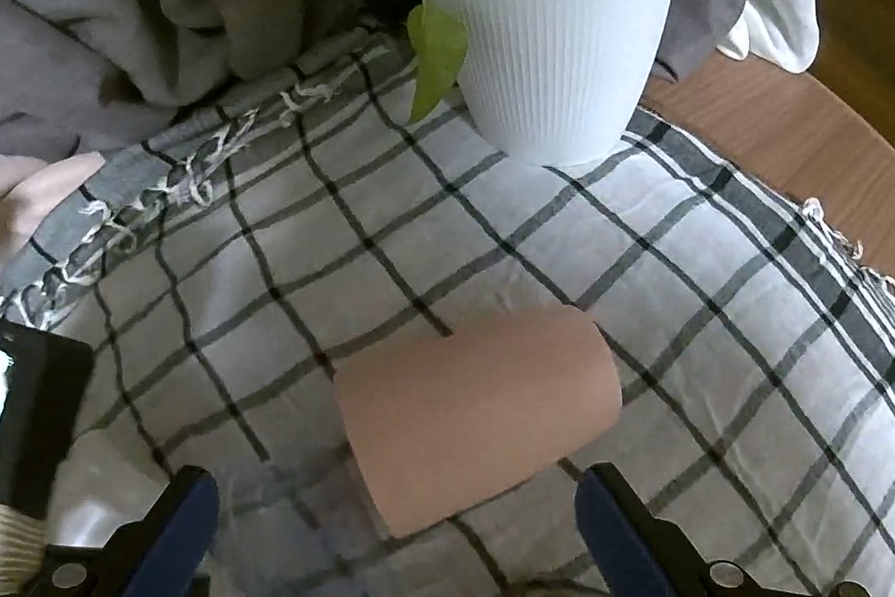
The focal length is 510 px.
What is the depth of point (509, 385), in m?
0.182
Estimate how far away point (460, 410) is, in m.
0.179
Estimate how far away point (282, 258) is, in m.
0.306
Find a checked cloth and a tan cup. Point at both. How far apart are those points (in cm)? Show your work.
Checked cloth: pixel (290, 229), depth ≈ 31.3 cm
Tan cup: pixel (459, 419), depth ≈ 17.8 cm
Gap across the image ≈ 13.2 cm
Depth gap = 31.3 - 17.8 = 13.5 cm
Distance = sqrt(gap across the image^2 + depth gap^2) = sqrt(13.2^2 + 13.5^2) = 18.9 cm
